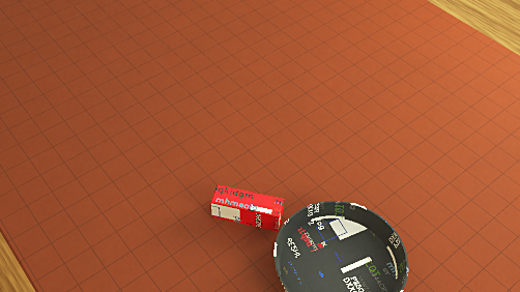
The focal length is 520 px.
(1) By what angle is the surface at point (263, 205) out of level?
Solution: 0°.
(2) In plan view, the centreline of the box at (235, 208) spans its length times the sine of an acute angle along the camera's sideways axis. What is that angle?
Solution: 78°.
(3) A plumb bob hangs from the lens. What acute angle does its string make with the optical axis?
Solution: 40°.
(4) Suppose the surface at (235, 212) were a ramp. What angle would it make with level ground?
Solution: 89°.
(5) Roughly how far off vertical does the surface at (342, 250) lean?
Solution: 90°.
